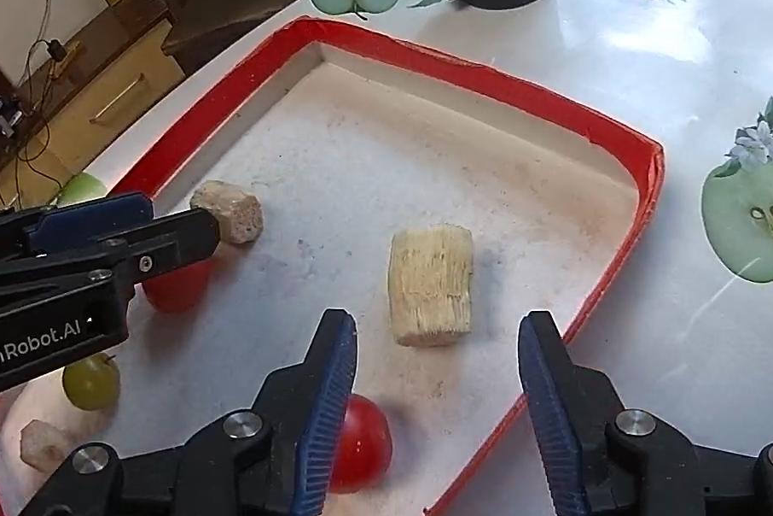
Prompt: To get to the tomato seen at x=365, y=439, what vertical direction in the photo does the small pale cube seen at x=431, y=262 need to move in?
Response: down

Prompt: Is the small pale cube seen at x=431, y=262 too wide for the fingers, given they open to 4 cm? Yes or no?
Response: No

